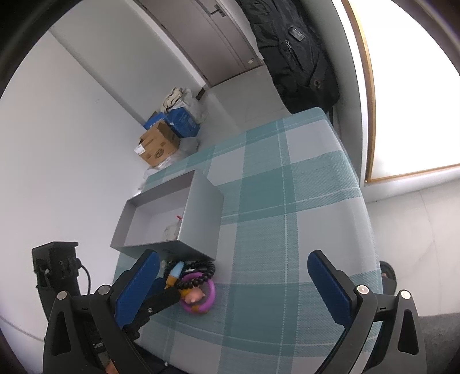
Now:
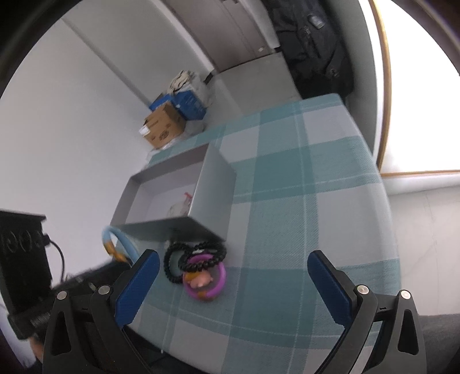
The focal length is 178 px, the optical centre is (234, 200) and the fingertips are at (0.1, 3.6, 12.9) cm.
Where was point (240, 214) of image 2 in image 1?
[227, 234]
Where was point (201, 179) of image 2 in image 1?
[189, 205]
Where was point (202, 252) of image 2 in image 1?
[193, 270]
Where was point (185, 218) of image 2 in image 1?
[176, 241]
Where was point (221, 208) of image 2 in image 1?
[210, 229]
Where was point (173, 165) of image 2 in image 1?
[166, 189]
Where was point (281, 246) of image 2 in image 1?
[265, 263]
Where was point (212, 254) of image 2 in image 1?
[202, 272]
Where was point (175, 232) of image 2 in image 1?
[169, 253]
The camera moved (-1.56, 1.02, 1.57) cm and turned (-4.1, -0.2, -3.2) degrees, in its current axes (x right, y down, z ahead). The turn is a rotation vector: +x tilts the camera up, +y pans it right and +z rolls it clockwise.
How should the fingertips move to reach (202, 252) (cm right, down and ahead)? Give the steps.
Match in image 1: (193, 270)
Lens distortion: too large to triangulate
Depth by eye ≈ 17.6 cm
Right of the camera ≈ -3.4 cm
Down from the camera ≈ 5.4 cm
From the fingertips = (right, down, depth) - fingertips = (-3.4, 5.4, 17.6) - (0.1, 3.6, 12.9) = (-3.5, 1.8, 4.7) cm
Is that point where the fingertips would close? no
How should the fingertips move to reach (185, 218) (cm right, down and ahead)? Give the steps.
Match in image 1: (176, 241)
Lens distortion: small
Corrected for the turn = (176, 241) rotated by (4.1, 0.2, 3.2) degrees = (176, 225)
Shift in x = 176 - 185 = -9 px, too small to triangulate
Depth by eye ≈ 15.1 cm
Right of the camera ≈ -4.3 cm
Down from the camera ≈ 1.6 cm
From the fingertips = (right, down, depth) - fingertips = (-4.3, 1.6, 15.1) - (0.1, 3.6, 12.9) = (-4.4, -2.0, 2.2) cm
Is that point where the fingertips would close? no
